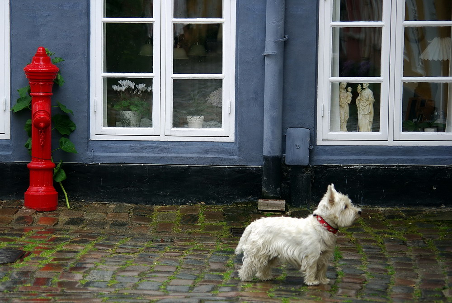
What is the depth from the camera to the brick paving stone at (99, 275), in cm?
1006.2
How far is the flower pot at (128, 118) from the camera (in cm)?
1519.5
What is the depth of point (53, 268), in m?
10.41
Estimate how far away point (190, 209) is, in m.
14.61
